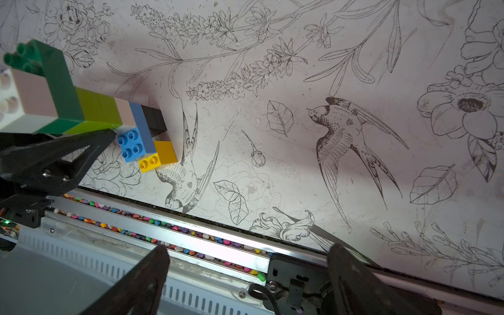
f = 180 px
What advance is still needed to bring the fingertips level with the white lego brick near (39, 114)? 0.07 metres
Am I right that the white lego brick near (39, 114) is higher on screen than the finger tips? yes
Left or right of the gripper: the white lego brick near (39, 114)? left
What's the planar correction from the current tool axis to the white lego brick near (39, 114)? left by 0.16 metres, up by 0.05 metres
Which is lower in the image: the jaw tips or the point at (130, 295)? the point at (130, 295)
